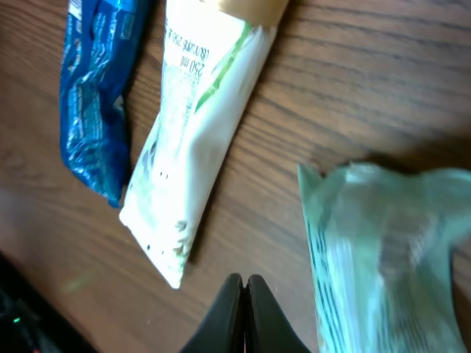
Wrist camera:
**Which side of the blue packet located at [105, 21] is the midpoint between the white tube located at [217, 45] and the blue packet located at [105, 21], left or right?**
Right.

**If the gripper always grabs whichever remaining object is closest to the camera, would it grab the green packet located at [389, 220] later than the blue packet located at [105, 21]?**
No.

**If the white tube located at [217, 45] were slid straight toward the green packet located at [389, 220], would it move right or left across the image?**
Right.

**If the photo were a map with north at the top, would the blue packet located at [105, 21] be north of the green packet located at [389, 220]?**
Yes.

**Cropping slivers off the image's upper edge, which object is lost sooner, the white tube located at [217, 45] or the green packet located at [389, 220]?**
The white tube.

**Sweeping your eyes across the image from left to right, which do you reach first, the blue packet located at [105, 21] or the green packet located at [389, 220]?**
The blue packet.

